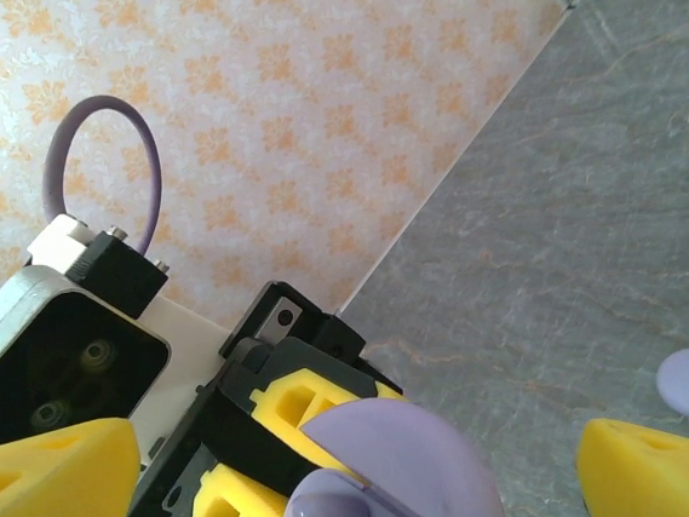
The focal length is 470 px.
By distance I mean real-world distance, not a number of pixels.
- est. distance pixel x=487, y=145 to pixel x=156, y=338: 62.5 centimetres
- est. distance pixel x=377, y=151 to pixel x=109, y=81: 38.2 centimetres
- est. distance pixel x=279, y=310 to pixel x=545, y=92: 60.4 centimetres
